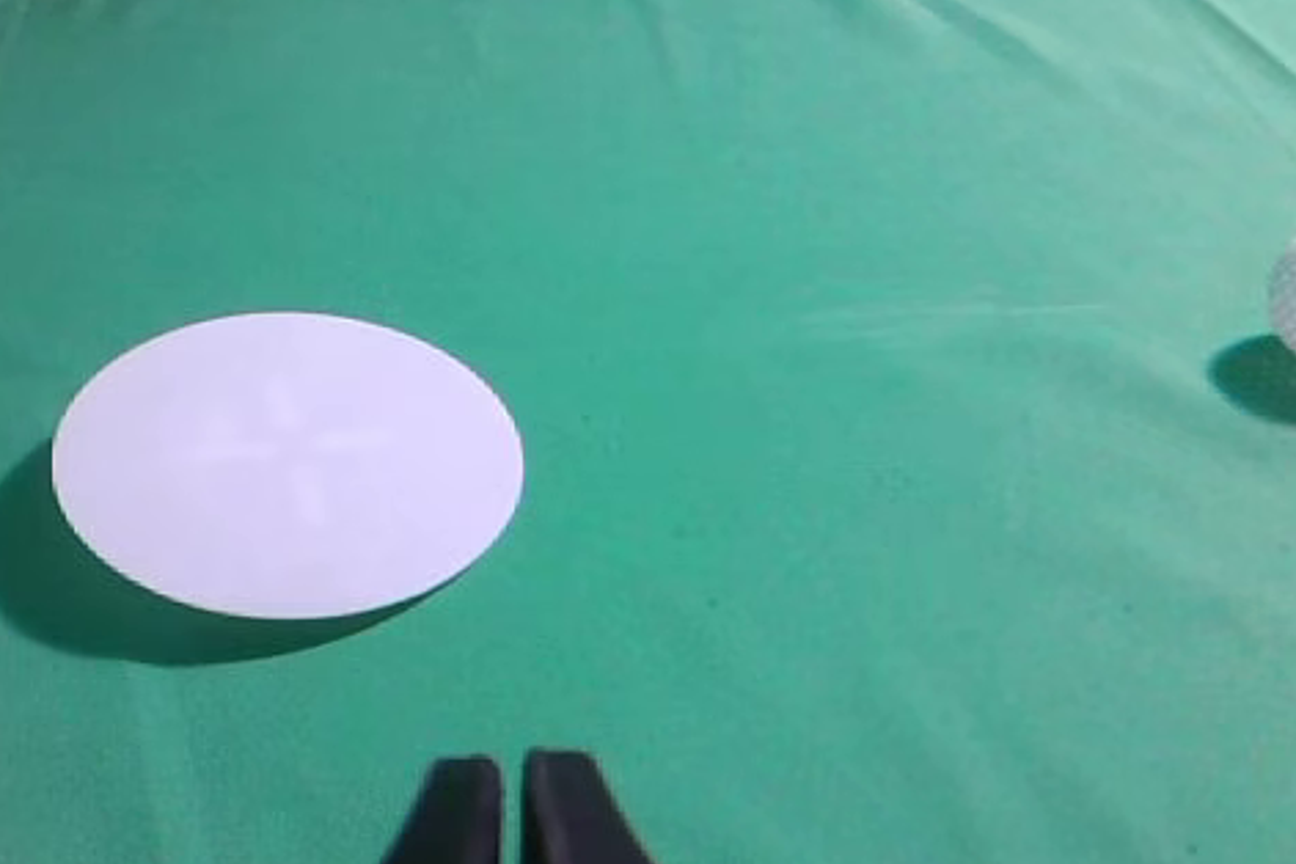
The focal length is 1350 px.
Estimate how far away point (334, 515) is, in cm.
33.0
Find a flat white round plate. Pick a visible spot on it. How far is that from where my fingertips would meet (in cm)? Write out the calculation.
Where the fingertips would meet: at (518, 858), depth ≈ 12.0 cm
Flat white round plate: at (287, 463), depth ≈ 34.3 cm
Ahead = object depth − fingertip depth = 34.3 − 12.0 = 22.3 cm
Right of the fingertips ≈ -5.4 cm
Down from the fingertips ≈ -4.1 cm
Total distance = √(ahead² + right² + down²) = √(22.3² + (-5.4)² + (-4.1)²) = 23.3 cm
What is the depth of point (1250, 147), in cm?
45.9
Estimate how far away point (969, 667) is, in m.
0.292
